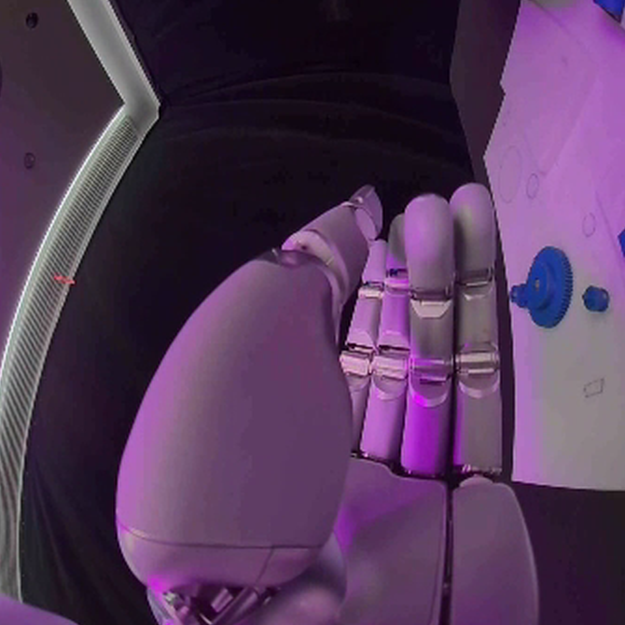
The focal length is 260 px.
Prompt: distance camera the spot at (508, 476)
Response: Approx. 0.213 m

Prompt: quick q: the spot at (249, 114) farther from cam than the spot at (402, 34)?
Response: Yes

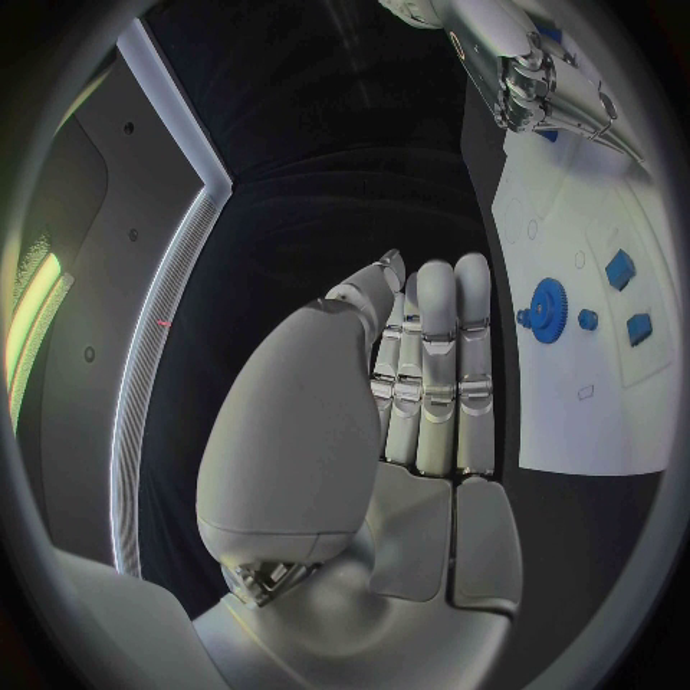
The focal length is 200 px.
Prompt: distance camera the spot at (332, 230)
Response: Approx. 0.812 m

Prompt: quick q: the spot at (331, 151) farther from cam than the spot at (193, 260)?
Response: No

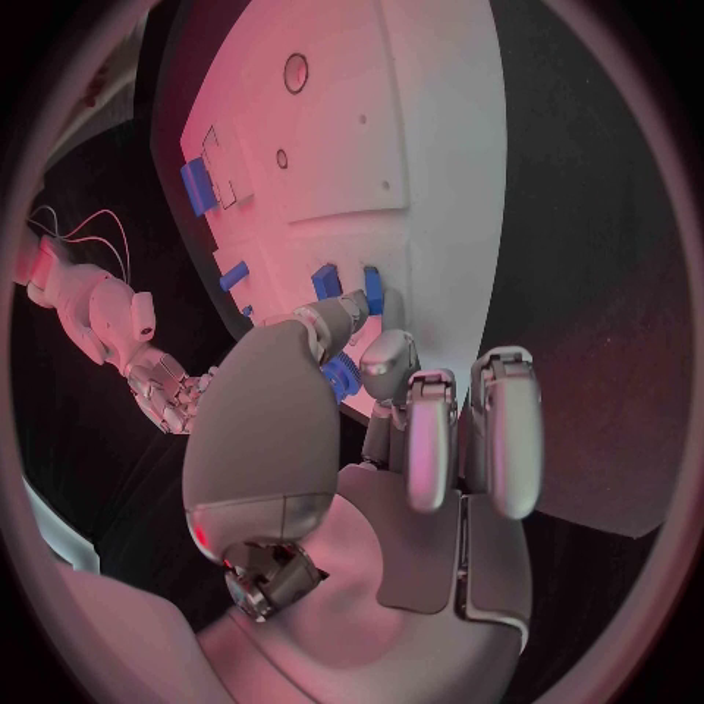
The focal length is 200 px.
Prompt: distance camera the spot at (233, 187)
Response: Approx. 0.142 m

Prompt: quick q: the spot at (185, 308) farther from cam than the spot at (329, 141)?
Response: Yes

